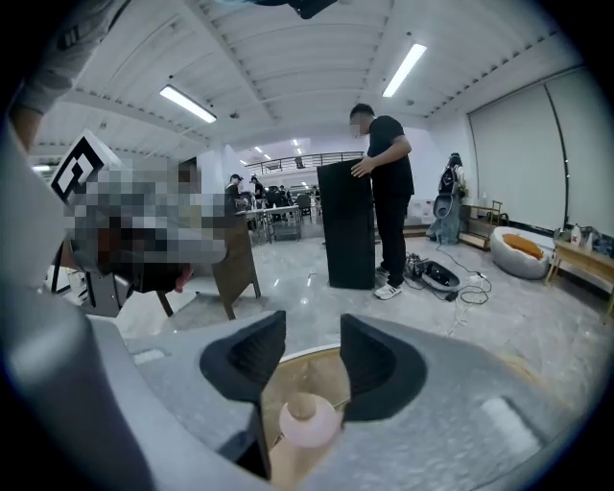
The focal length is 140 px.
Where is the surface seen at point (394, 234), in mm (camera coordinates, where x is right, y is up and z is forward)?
(647, 53, 1027)

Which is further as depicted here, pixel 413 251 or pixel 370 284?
pixel 413 251

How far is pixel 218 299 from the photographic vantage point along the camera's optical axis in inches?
49.03

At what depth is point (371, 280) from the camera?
1.190 m

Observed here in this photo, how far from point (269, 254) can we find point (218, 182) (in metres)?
2.727

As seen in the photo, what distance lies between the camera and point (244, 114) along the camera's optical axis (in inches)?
96.48

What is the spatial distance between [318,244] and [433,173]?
3.684 m

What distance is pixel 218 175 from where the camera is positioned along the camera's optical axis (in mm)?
3373

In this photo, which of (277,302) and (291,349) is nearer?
(291,349)

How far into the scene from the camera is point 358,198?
104.2cm

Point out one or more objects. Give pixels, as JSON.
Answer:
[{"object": "container", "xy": [307, 421]}]

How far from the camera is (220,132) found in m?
2.915

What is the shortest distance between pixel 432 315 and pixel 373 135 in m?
1.391

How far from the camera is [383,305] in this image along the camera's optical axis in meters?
1.000

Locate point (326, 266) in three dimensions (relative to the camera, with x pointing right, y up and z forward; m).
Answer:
(0.206, -0.326, 1.878)

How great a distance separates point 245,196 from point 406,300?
4.120 meters

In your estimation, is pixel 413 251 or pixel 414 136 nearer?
pixel 413 251

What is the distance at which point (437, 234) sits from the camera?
2.308 metres
